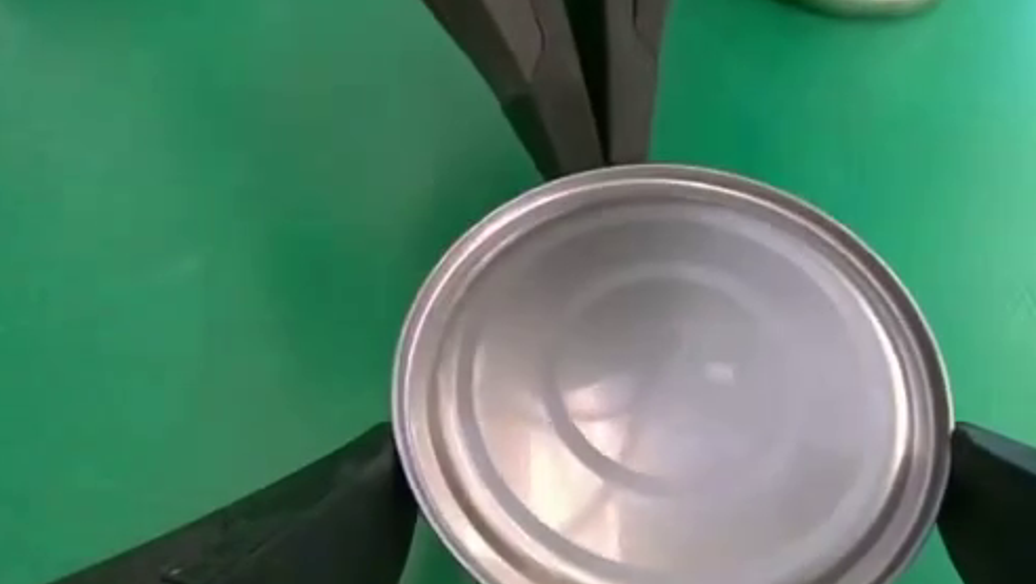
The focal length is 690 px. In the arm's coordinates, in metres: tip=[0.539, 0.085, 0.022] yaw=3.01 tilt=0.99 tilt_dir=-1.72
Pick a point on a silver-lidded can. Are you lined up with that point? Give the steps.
Silver-lidded can: at (670, 405)
Where the gripper would land if it went straight down: (674, 447)
Gap right in the image ≈ -0.002 m
Gap up in the image ≈ 0.001 m
Image right, in the arm's axes = (cos(yaw), sin(yaw)) = (cos(3.01), sin(3.01)) = (-0.991, 0.131)
Image up, in the arm's axes = (-sin(yaw), cos(yaw)) = (-0.131, -0.991)
Move = gap right × image right + gap up × image up = -0.002 × (-0.991, 0.131) + 0.001 × (-0.131, -0.991) = (0.002, -0.001) m
New position = tip + move = (0.539, 0.085) + (0.002, -0.001) = (0.541, 0.084) m
Length of the move = √(0.002² + (-0.001)²) = 0.002 m
Lined up (within 0.02 m)? 0.002 < 0.02, so yes
